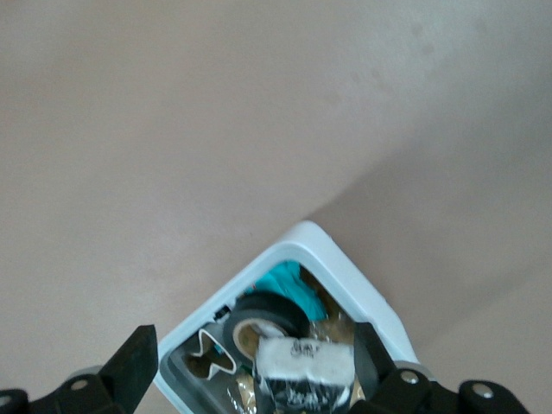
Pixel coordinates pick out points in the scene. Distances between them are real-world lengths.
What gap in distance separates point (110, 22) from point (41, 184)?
19.3 centimetres

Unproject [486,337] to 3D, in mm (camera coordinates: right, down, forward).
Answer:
(195, 121, 304)

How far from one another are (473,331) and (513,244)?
8.8 centimetres

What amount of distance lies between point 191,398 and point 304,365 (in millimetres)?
131

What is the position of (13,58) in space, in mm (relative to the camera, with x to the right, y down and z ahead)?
(-285, -161, 363)

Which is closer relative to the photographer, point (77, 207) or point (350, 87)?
point (350, 87)

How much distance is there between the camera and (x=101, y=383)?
105 mm

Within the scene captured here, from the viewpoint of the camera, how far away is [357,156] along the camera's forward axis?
0.306m

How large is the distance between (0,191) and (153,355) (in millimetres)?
374

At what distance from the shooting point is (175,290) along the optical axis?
0.361 metres

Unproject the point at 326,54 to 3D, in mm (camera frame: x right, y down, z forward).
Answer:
(46, -137, 300)

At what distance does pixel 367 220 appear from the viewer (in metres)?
0.312

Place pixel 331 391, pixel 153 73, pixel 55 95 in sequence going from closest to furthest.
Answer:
pixel 331 391
pixel 153 73
pixel 55 95

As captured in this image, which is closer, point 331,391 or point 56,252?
point 331,391

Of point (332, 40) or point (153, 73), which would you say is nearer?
point (332, 40)

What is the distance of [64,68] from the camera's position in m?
0.353

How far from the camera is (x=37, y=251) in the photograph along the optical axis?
1.283 feet

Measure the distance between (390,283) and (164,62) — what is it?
12.13 inches

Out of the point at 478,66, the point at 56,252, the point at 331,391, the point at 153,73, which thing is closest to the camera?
the point at 331,391

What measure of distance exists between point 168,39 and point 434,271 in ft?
1.107

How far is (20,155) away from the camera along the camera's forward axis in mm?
378

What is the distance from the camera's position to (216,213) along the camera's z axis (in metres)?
0.340

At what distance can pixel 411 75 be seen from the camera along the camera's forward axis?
28.8cm
